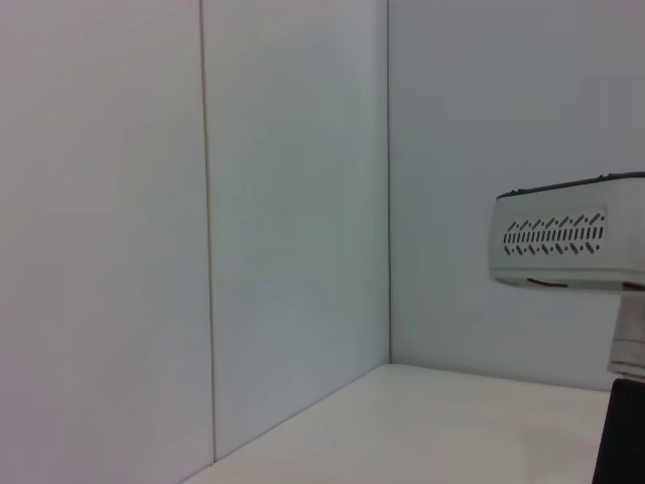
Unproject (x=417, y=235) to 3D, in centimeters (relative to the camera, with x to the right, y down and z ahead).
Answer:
(13.6, -1.3, 81.8)

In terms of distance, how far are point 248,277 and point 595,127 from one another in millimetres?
430

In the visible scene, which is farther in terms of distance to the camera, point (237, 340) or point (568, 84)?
point (568, 84)

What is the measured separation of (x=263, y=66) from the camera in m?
0.577

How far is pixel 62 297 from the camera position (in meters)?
0.403

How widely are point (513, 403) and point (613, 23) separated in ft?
1.423

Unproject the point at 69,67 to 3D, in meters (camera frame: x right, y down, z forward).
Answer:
(-0.159, -0.115, 0.400)

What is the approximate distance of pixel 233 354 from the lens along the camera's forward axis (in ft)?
1.826

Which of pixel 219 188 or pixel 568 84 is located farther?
pixel 568 84

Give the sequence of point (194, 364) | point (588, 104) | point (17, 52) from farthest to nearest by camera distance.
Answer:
point (588, 104) → point (194, 364) → point (17, 52)

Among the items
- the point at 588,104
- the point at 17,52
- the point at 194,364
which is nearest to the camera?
the point at 17,52

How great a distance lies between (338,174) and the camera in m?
0.707

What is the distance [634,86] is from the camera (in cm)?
67.6

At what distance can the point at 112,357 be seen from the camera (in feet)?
1.443

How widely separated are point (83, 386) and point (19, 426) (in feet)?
0.158

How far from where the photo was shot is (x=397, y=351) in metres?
0.855

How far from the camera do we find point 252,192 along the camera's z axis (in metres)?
0.570

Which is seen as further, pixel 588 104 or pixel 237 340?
pixel 588 104

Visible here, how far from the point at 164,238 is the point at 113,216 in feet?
0.171

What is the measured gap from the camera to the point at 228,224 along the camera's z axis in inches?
21.33

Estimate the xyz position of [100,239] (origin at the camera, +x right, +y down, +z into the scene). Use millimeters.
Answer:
(-148, -4, 426)

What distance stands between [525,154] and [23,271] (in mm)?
573

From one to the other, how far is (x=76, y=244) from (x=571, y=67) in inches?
22.54
